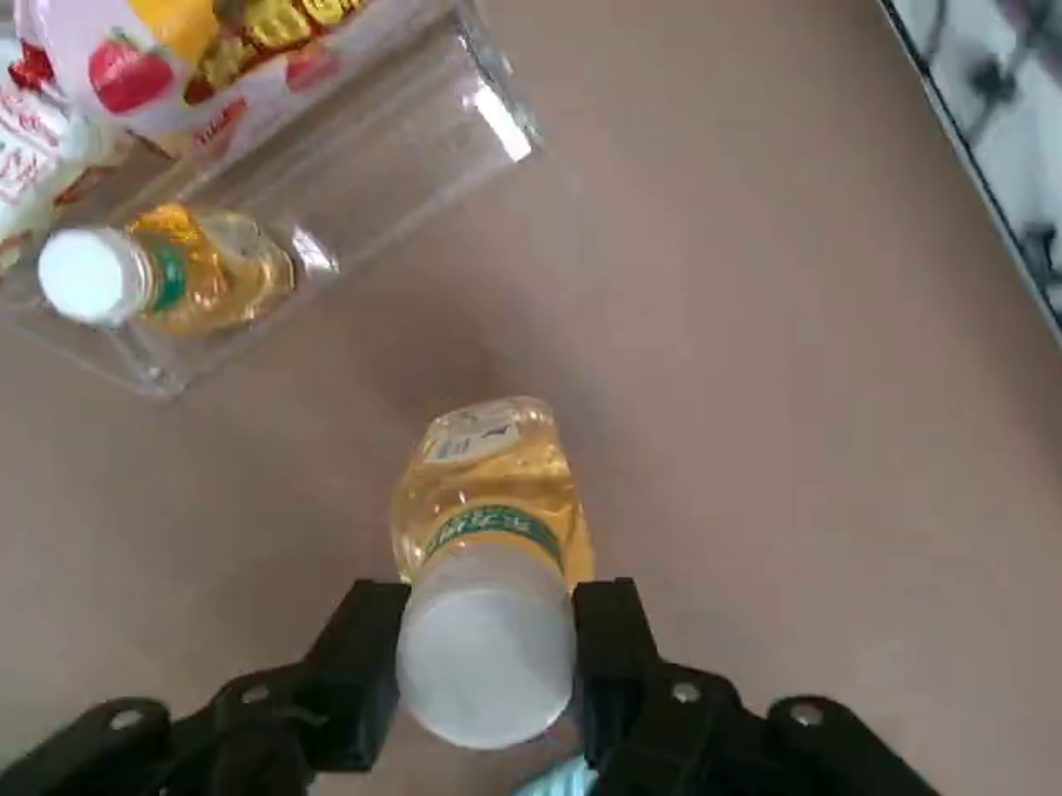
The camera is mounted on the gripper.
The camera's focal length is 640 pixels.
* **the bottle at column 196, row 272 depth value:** 33.3 centimetres
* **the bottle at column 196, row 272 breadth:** 6.8 centimetres
